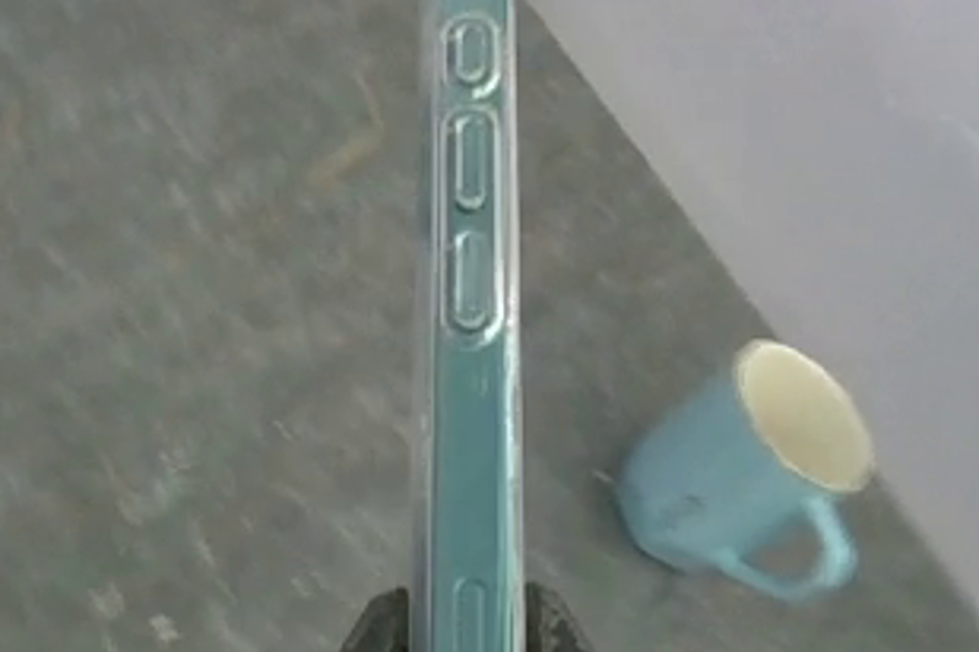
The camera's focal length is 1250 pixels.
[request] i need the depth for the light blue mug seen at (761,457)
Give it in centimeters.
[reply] 56.7
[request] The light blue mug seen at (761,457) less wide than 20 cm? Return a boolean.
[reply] True
